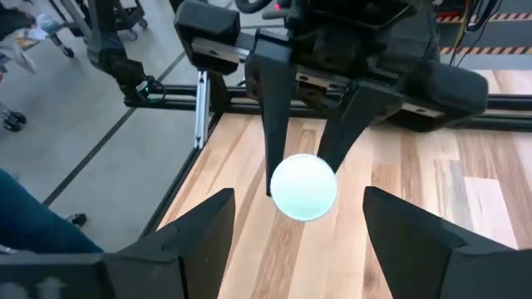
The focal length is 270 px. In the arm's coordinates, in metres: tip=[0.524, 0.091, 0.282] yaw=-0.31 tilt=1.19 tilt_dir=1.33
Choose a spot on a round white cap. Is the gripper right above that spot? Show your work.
Round white cap: pixel (303, 188)
Where the gripper would land: (297, 196)
Gap right in the image ≈ 0.002 m
Gap up in the image ≈ 0.003 m
Image right, in the arm's axes = (cos(yaw), sin(yaw)) = (cos(-0.31), sin(-0.31)) = (0.952, -0.305)
Image up, in the arm's axes = (-sin(yaw), cos(yaw)) = (0.305, 0.952)
Move = gap right · image right + gap up · image up = 0.002 · (0.952, -0.305) + 0.003 · (0.305, 0.952) = (0.003, 0.002) m
New position = tip + move = (0.524, 0.091) + (0.003, 0.002) = (0.527, 0.093) m
Distance to move = √(0.003² + 0.002²) = 0.004 m
Lined up (within 0.02 m)? 0.004 < 0.02, so yes
